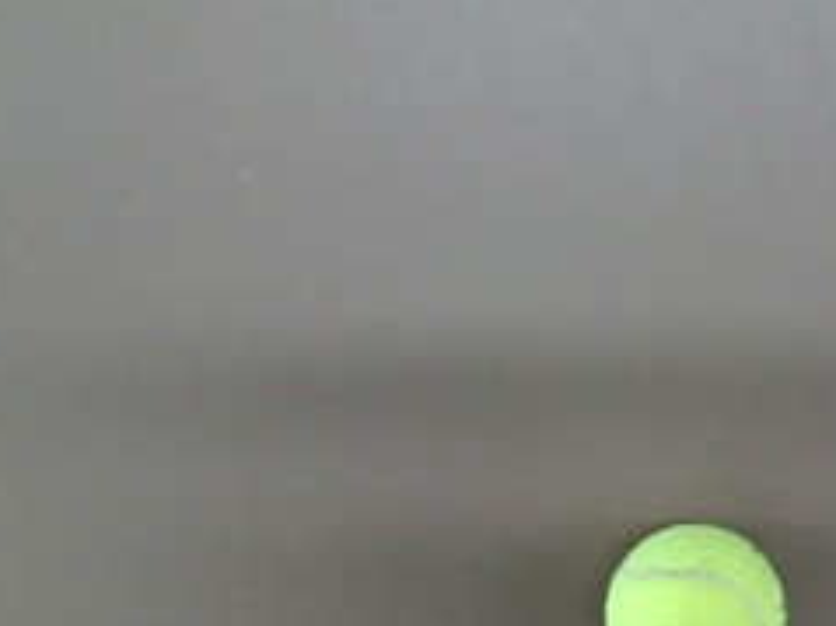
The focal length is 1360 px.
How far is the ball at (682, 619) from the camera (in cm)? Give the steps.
Physical size ≈ 6.3 cm
Edges: (606, 619), (785, 619)
Apparent size = 785 - 606 = 179 px
Depth = focal length * physical size / apparent size = 1360 * 6.3 / 179 = 47.9 cm
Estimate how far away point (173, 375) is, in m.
0.509
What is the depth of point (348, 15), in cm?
49.2
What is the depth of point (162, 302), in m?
0.506
